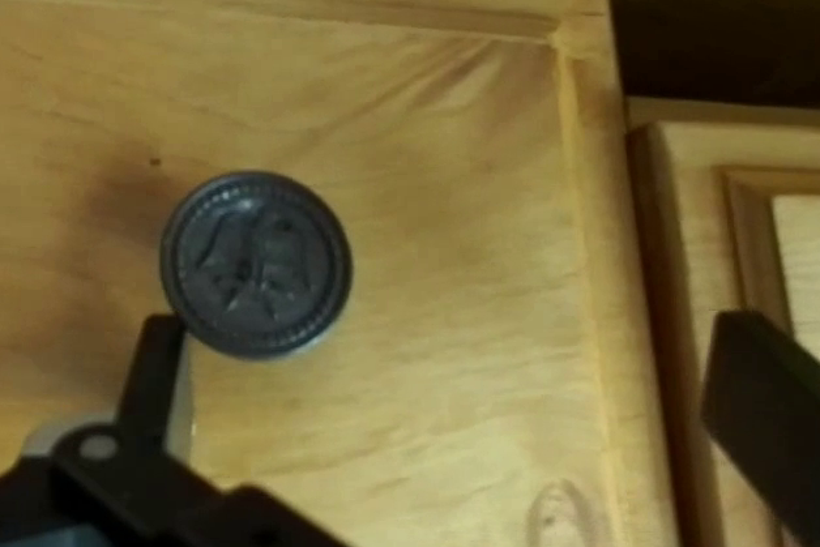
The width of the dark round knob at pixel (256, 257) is 0.03 m.
